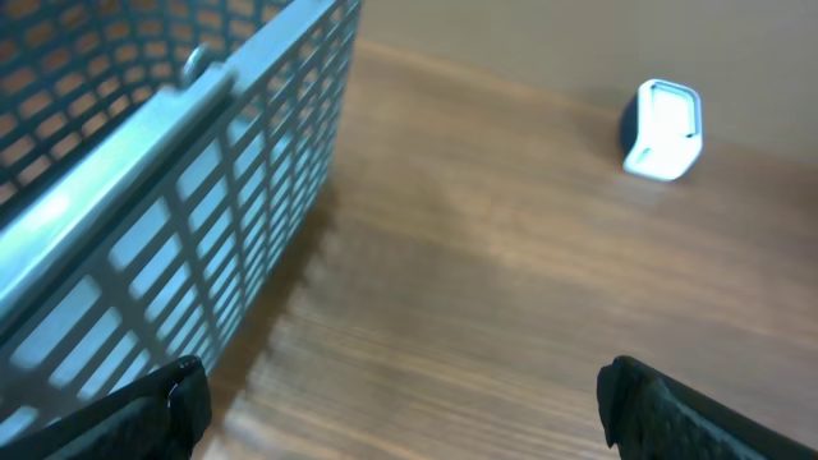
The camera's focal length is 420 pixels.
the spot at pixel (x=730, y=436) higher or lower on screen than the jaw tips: lower
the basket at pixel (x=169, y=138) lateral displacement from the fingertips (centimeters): left by 7.8
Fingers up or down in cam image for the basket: up
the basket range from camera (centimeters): 13.4
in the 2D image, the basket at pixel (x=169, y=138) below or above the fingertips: above
